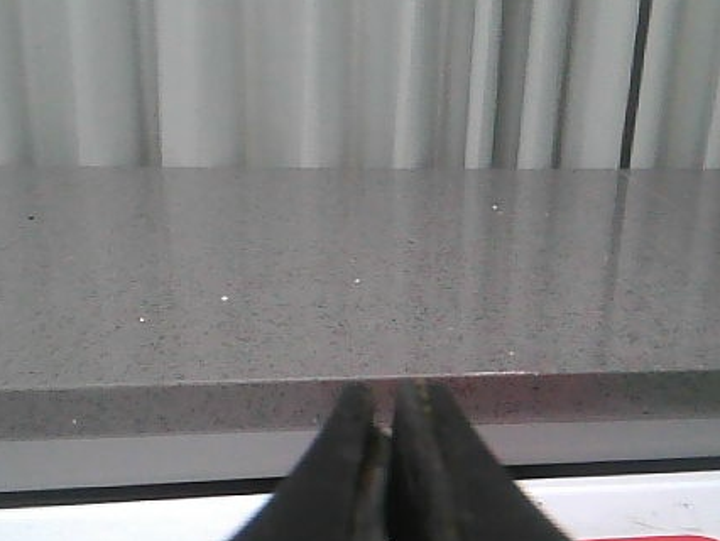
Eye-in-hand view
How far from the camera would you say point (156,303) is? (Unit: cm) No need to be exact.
73 cm
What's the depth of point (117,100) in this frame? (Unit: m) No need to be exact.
1.16 m
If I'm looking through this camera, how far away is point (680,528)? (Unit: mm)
599 mm
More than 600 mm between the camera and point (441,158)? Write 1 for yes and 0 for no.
1
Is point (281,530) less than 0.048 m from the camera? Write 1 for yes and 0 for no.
0
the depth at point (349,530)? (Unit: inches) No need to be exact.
3 in
